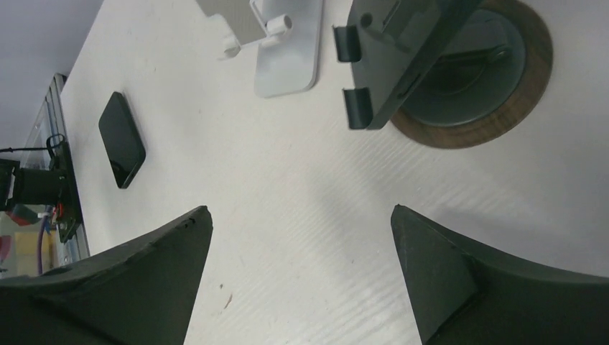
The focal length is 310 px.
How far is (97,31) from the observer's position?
575 mm

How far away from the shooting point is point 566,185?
155mm

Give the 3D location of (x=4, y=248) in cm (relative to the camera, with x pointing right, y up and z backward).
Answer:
(-78.0, -18.9, -80.0)

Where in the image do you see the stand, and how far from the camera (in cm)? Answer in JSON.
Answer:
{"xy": [459, 93], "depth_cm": 17.9}

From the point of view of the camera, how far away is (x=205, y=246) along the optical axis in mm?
138

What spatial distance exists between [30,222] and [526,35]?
120.4cm

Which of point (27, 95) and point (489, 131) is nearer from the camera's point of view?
point (489, 131)

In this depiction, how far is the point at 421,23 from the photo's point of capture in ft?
0.343

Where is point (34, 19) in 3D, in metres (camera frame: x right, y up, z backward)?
(-0.538, 0.310, -0.612)

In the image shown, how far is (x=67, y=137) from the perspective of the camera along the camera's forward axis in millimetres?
607

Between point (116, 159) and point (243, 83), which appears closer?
point (243, 83)

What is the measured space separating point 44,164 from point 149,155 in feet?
1.235

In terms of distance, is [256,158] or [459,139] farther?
[256,158]

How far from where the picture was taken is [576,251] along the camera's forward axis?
15.0 centimetres

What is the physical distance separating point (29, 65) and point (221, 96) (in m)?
0.629

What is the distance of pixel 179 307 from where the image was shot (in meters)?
0.110

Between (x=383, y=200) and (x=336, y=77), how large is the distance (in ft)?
0.343

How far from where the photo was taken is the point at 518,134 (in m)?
0.170
